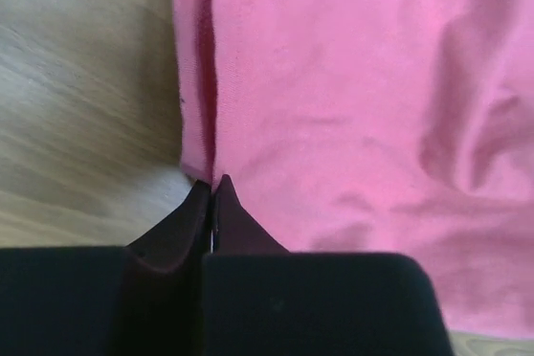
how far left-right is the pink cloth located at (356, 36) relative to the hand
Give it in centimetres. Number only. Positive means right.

6.2

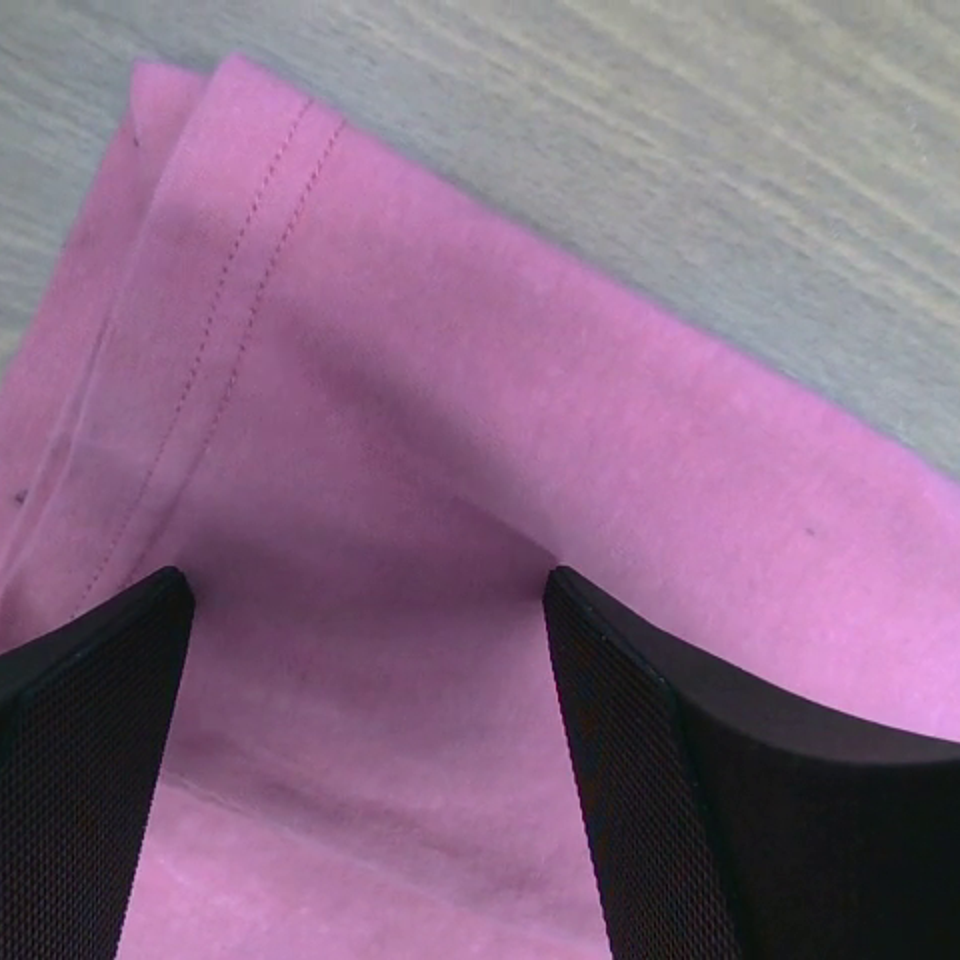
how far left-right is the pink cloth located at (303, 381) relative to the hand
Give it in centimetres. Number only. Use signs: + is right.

-1.1

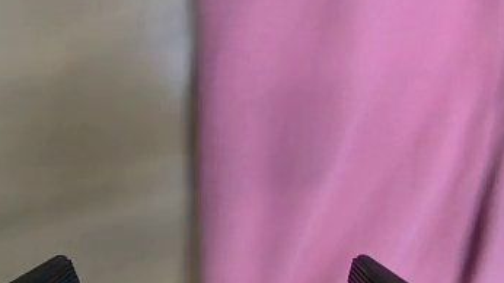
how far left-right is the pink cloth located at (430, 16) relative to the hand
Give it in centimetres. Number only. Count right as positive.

8.0

